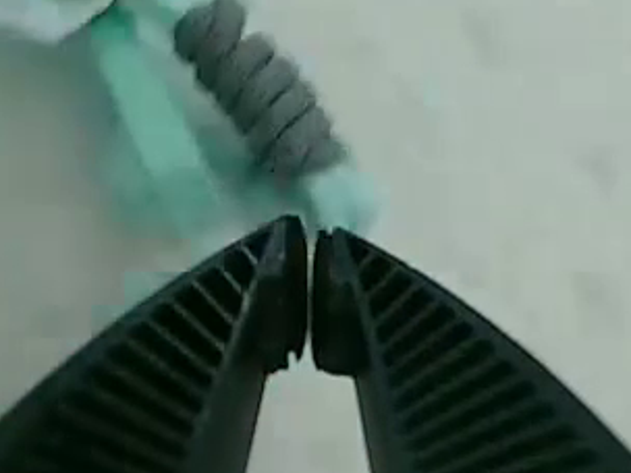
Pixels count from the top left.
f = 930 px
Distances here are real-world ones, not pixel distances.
the spot at pixel 262,459 distance from the spot at pixel 401,424	7.3 cm.
the spot at pixel 538,382 camera depth	10.2 cm.
deeper object, the spot at pixel 401,424 vs the spot at pixel 420,135	The spot at pixel 420,135.
the spot at pixel 420,135–the spot at pixel 538,382 distance	8.8 cm.
estimated depth of the spot at pixel 262,459	16.7 cm.
